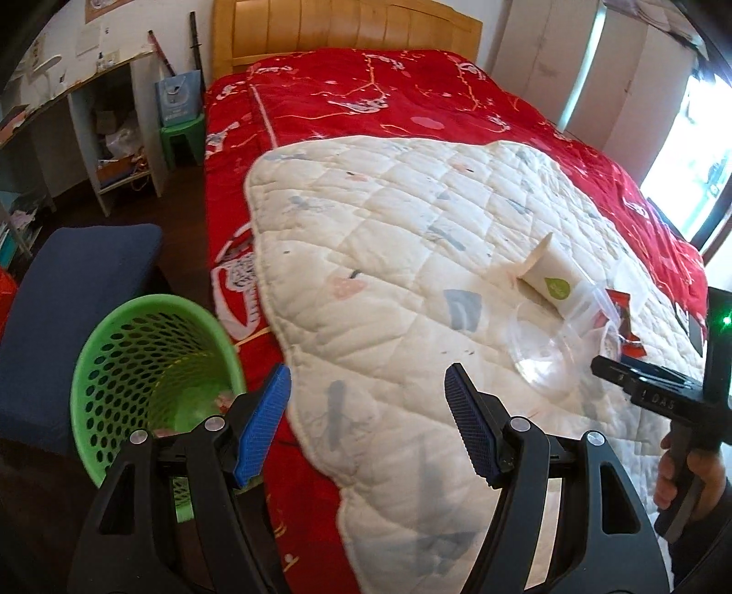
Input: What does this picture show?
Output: A bedroom seen from between black gripper arms, with a quilted pad and some cups on a bed, a plastic basket beside it, and a hand holding another black device at the right.
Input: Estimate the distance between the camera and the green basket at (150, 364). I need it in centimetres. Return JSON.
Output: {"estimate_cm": 33.7}
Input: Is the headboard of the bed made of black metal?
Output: No, the headboard is light brown and looks like wood.
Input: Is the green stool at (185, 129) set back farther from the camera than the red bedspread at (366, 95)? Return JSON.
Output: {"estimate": true}
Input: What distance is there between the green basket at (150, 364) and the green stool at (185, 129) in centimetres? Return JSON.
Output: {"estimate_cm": 134.5}
